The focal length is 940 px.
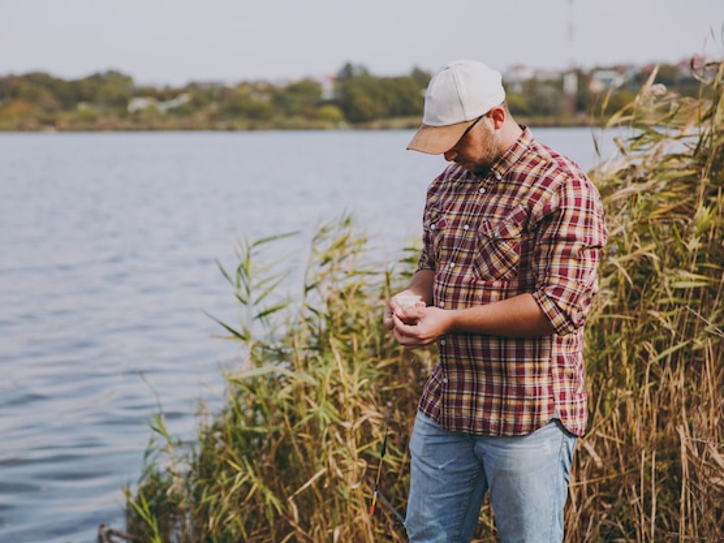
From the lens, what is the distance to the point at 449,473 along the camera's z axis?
9.43ft

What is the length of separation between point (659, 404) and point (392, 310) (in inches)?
70.2

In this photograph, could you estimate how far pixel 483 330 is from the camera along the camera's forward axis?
105 inches

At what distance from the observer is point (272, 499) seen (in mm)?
4349

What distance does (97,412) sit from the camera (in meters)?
8.43

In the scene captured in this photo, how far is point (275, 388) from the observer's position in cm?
477

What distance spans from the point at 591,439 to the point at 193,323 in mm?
8208

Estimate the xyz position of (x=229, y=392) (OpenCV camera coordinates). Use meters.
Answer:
(-0.73, 0.67, 5.14)

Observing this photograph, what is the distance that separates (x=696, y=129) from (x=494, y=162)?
2.29 metres

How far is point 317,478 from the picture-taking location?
4.24 metres

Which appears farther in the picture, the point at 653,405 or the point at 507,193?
the point at 653,405

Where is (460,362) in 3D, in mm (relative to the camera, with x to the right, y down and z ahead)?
(295, 274, 2822)

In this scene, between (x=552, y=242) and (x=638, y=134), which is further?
(x=638, y=134)

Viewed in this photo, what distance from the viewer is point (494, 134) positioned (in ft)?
9.07

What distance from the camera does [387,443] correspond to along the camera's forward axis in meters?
4.35

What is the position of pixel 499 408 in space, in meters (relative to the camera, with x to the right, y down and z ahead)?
(0.40, 0.40, 2.74)

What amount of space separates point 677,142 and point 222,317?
780cm

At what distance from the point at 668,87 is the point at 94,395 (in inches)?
240

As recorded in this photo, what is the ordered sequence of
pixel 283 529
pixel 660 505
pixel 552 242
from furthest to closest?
pixel 283 529, pixel 660 505, pixel 552 242

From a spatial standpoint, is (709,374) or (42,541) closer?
(709,374)

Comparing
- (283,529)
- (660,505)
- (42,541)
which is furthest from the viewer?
(42,541)

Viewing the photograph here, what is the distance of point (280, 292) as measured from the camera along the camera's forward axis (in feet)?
31.3

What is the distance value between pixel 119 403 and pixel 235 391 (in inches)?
161
